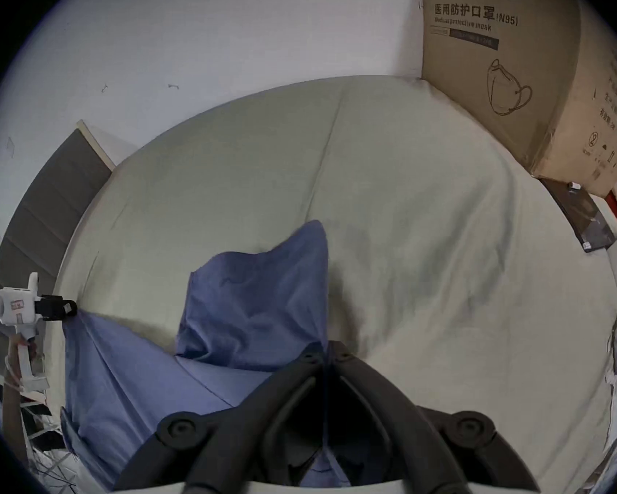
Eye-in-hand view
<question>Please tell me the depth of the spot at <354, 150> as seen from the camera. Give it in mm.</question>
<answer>278</answer>
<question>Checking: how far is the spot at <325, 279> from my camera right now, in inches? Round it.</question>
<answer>7</answer>
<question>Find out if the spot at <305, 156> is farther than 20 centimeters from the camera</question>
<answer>Yes.</answer>
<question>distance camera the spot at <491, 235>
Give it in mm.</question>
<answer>168</answer>
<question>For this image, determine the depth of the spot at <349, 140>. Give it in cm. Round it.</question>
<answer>30</answer>
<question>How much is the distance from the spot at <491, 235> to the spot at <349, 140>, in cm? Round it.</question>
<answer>24</answer>
